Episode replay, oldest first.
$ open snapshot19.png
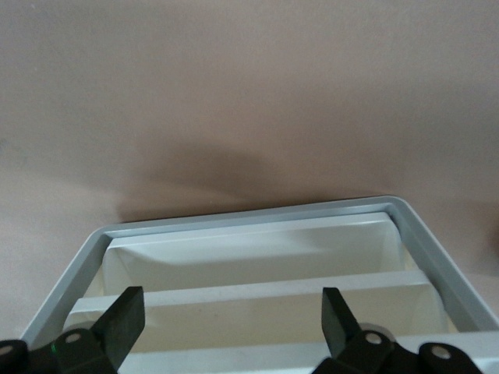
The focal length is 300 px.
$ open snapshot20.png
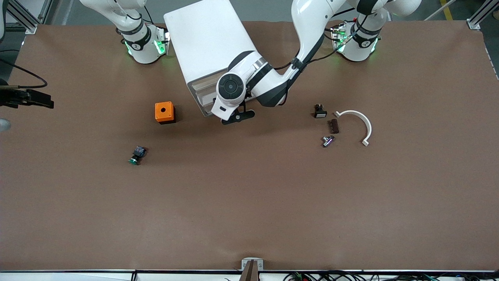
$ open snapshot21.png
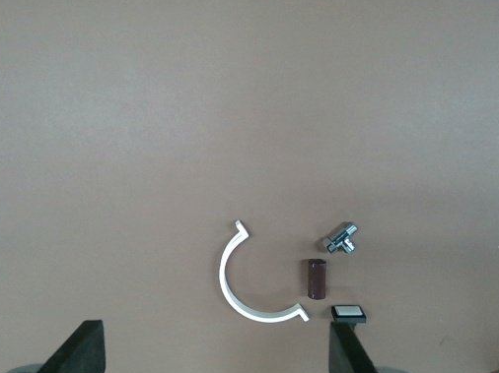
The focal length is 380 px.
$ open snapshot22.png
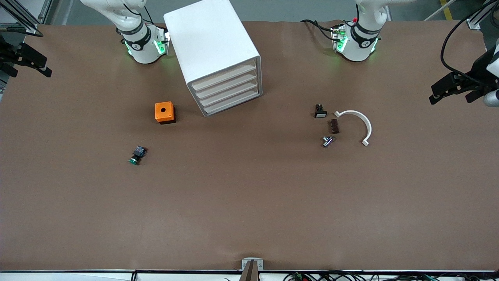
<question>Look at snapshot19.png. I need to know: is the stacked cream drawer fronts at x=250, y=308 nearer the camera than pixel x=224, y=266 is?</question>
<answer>Yes.</answer>
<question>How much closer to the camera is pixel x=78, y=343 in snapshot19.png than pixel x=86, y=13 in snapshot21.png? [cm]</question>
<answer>48.6cm.</answer>
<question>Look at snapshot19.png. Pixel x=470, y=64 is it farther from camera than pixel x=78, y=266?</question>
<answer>No.</answer>
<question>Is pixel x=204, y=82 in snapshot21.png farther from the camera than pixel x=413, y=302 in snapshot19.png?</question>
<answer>Yes.</answer>
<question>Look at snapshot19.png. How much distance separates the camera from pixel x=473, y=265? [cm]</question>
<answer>Approx. 30.9cm.</answer>
